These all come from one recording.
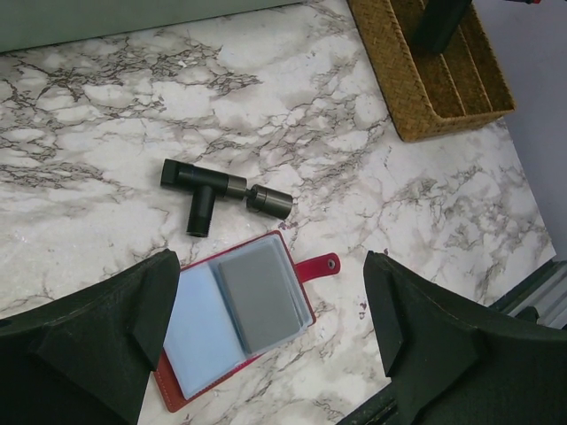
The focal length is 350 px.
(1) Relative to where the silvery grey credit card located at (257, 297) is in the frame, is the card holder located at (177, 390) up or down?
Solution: down
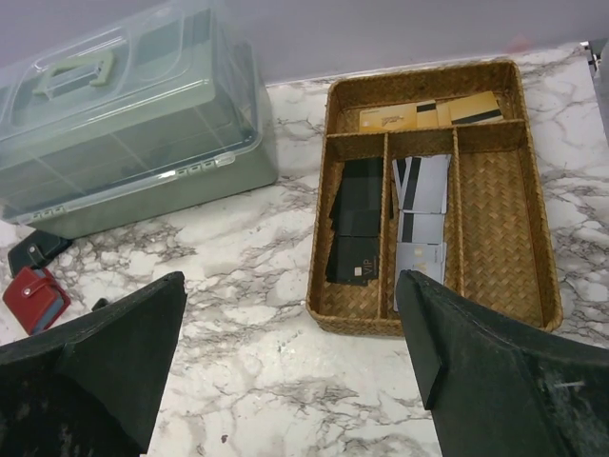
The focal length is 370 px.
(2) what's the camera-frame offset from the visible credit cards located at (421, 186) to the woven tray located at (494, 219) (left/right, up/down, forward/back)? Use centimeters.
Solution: 7.9 right, then 4.6 down, then 4.4 back
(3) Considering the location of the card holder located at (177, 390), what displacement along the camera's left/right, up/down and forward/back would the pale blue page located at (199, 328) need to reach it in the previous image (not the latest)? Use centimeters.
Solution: 1.4 left, then 4.5 down, then 1.5 back
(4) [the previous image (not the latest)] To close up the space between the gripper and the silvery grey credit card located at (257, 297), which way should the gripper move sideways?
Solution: left
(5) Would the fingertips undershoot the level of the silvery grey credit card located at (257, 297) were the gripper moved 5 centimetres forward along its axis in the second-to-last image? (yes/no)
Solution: yes
